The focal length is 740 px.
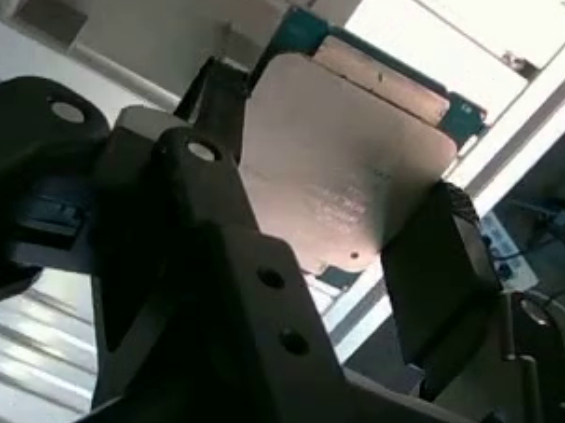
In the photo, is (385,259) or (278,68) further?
(385,259)

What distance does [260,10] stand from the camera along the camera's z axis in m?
0.35

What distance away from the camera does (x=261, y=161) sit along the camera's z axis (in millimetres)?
148

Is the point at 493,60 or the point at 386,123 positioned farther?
the point at 493,60

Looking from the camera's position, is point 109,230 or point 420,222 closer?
point 109,230

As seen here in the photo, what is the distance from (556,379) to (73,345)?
423 millimetres

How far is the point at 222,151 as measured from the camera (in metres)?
0.12

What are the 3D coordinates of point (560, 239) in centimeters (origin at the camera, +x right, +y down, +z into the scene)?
(51.6, 5.2, 137.1)

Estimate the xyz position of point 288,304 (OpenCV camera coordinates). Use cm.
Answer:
(0.1, 1.1, 8.6)

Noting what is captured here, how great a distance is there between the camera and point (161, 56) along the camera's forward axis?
1.200 feet

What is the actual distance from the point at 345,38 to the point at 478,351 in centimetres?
6.1

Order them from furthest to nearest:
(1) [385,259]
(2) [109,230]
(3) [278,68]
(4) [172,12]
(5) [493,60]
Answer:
(5) [493,60] > (4) [172,12] > (1) [385,259] > (3) [278,68] > (2) [109,230]

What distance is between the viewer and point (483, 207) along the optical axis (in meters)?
0.42

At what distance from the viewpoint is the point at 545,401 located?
0.10 metres

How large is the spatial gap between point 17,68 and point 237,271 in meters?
0.33

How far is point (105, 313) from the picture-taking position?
108 millimetres

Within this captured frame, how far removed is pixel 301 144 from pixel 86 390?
1.338ft

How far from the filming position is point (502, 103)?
0.39 m

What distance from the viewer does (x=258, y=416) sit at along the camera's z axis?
7.0 cm

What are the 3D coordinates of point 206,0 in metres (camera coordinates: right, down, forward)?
(-0.036, -0.101, 0.350)

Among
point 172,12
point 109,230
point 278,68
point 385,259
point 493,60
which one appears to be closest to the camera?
point 109,230

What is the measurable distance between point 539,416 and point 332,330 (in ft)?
1.27

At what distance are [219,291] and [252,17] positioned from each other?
28.9 centimetres
